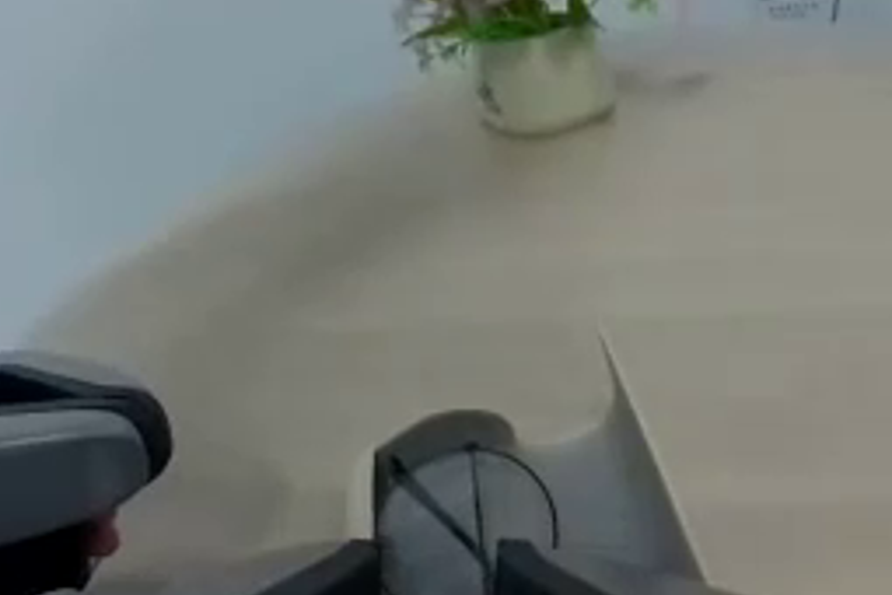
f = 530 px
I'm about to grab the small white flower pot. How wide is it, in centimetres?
7.1
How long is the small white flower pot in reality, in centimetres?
10.4
